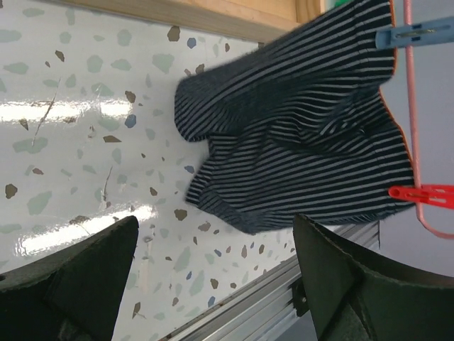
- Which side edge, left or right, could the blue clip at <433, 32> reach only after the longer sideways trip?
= left
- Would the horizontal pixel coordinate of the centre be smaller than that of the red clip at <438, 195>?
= yes
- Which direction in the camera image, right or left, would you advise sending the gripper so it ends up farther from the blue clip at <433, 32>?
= left
